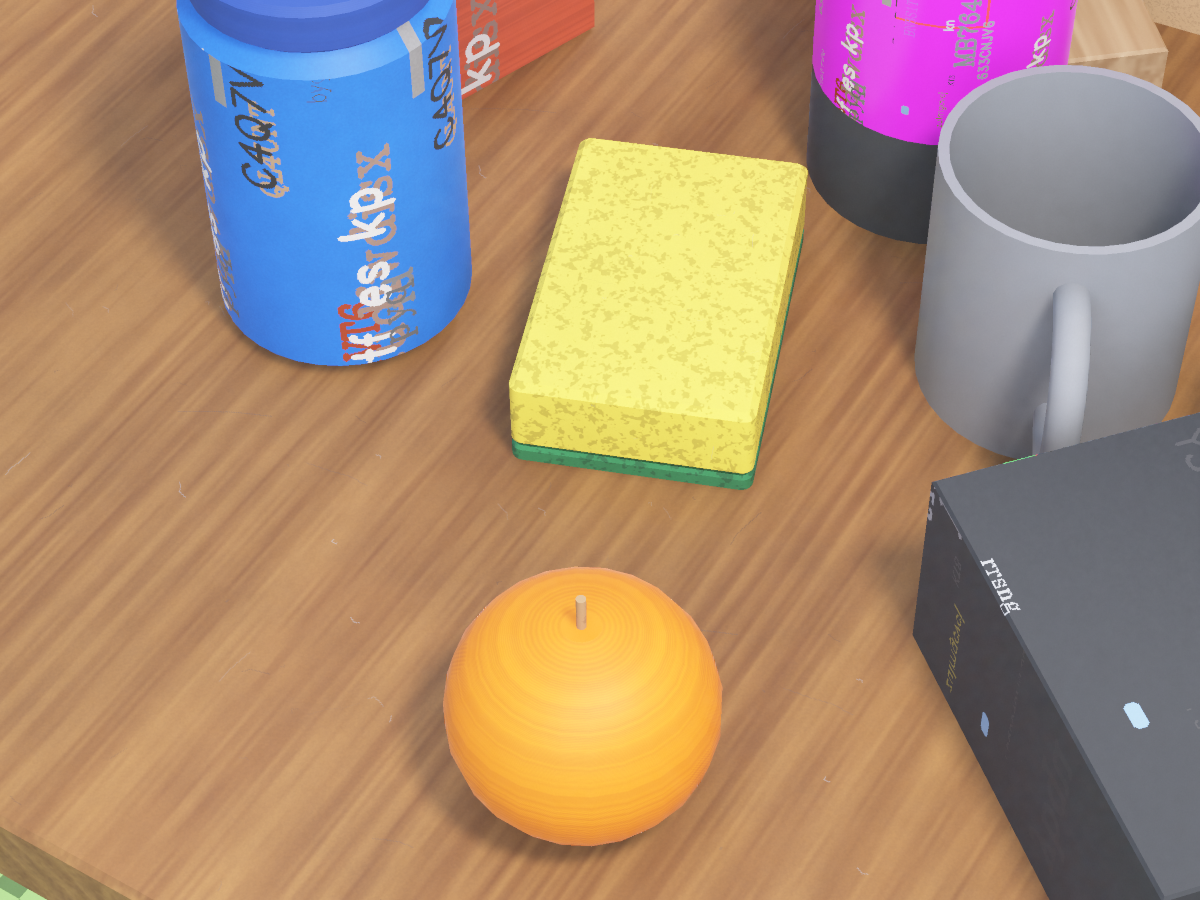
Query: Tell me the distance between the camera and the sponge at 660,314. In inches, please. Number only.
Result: 30
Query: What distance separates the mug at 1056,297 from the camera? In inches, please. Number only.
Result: 28
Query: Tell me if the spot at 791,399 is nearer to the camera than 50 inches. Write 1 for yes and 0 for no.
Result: 1
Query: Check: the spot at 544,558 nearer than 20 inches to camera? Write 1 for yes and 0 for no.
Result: 0
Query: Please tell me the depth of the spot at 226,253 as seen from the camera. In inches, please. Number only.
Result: 30
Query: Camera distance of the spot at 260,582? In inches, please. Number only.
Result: 29
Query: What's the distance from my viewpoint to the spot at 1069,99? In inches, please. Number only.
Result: 30
